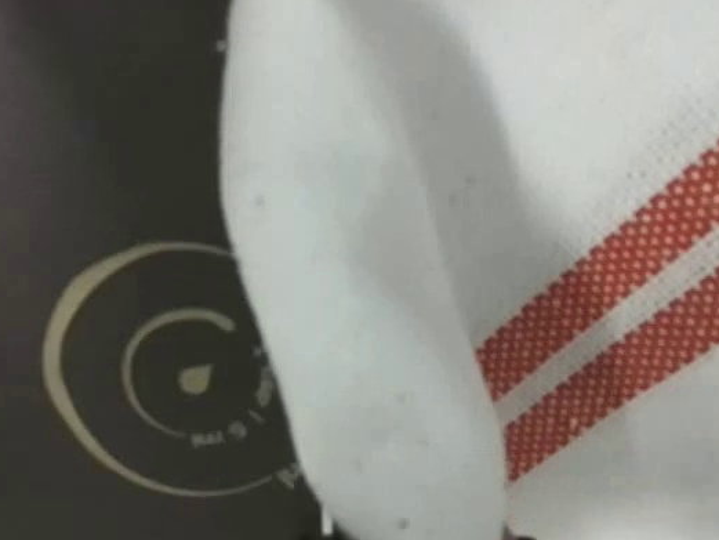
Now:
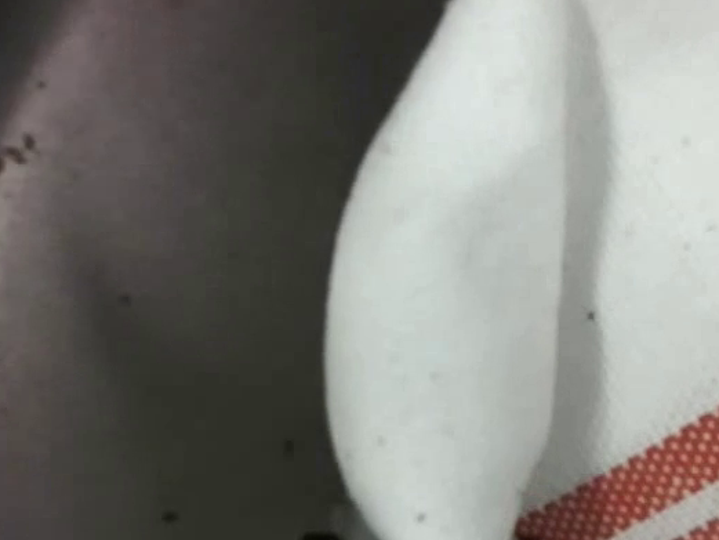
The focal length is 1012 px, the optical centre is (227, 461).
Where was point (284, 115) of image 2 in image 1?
out of view
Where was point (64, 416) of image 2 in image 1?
out of view
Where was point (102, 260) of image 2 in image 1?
out of view
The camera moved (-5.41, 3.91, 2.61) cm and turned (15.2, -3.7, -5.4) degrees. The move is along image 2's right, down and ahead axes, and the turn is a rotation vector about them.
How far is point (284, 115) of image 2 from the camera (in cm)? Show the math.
Same point in image 1: out of view, so can't triangulate
Estimated depth ≈ 17.0 cm
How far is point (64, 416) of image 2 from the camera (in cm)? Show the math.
Same point in image 1: out of view, so can't triangulate
Estimated depth ≈ 18.9 cm
